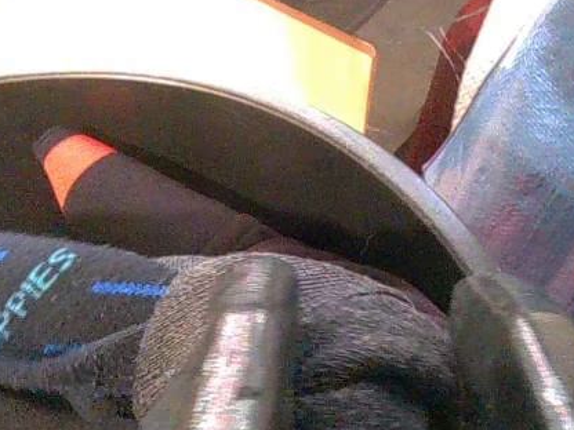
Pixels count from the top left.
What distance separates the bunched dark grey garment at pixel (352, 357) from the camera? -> 3 inches.
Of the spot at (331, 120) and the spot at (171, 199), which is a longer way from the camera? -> The spot at (171, 199).
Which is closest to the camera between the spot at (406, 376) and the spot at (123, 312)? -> The spot at (406, 376).
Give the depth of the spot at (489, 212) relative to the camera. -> 14 inches.
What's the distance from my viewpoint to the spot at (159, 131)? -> 8 inches.
